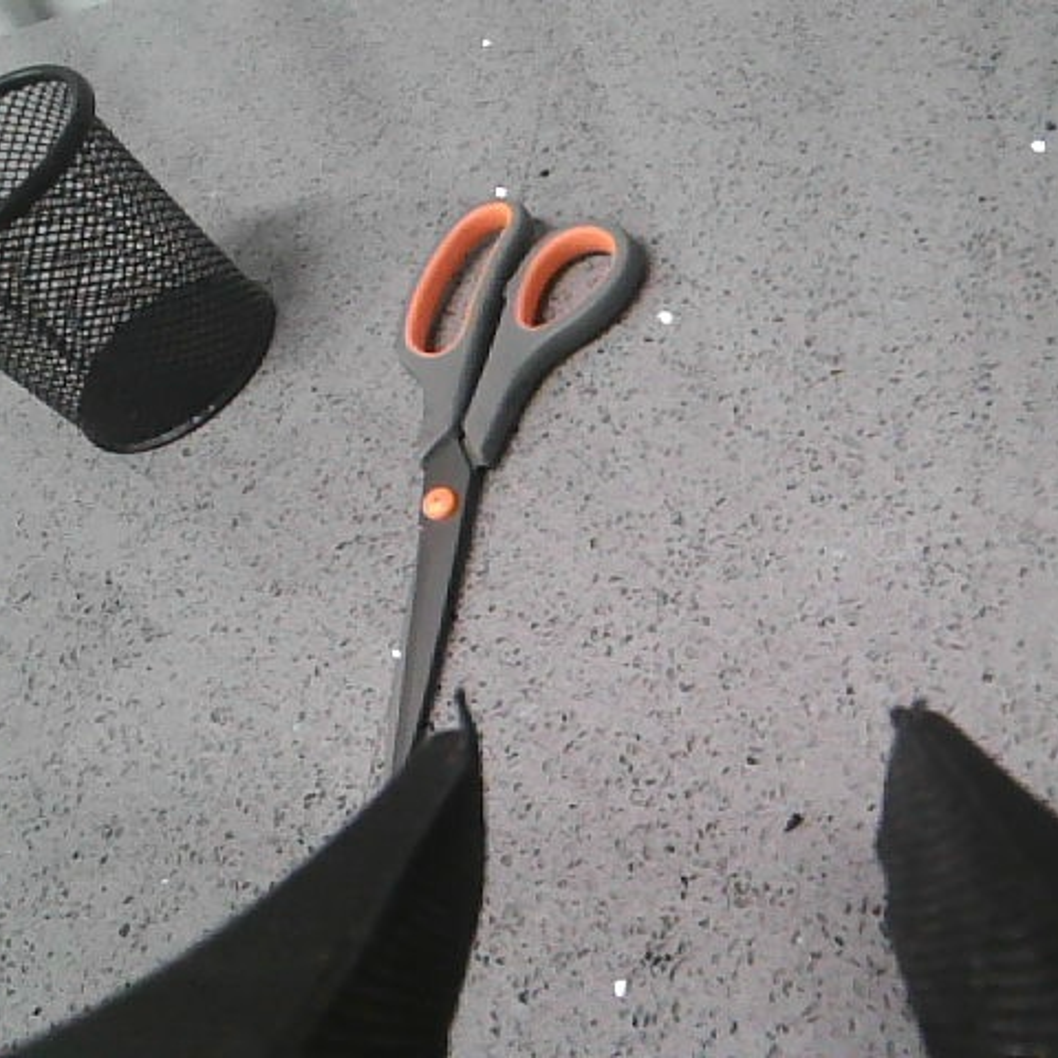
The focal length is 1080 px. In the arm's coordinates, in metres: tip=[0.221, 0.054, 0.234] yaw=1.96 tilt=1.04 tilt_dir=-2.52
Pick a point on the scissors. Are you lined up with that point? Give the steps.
Scissors: pixel (483, 375)
Where the gripper would land if it went straight down: (924, 1013)
Error right in the image ≈ -0.102 m
Error up in the image ≈ 0.186 m
Image right, in the arm's axes = (cos(yaw), sin(yaw)) = (cos(1.96), sin(1.96)) = (-0.379, 0.925)
Image up, in the arm's axes = (-sin(yaw), cos(yaw)) = (-0.925, -0.379)
Move = error right · image right + error up · image up = -0.102 · (-0.379, 0.925) + 0.186 · (-0.925, -0.379) = (-0.133, -0.165) m
New position = tip + move = (0.221, 0.054) + (-0.133, -0.165) = (0.088, -0.111) m
Length of the move = √((-0.133)² + (-0.165)²) = 0.212 m
Lined up (within 0.02 m)? 0.212 ≥ 0.02, so no
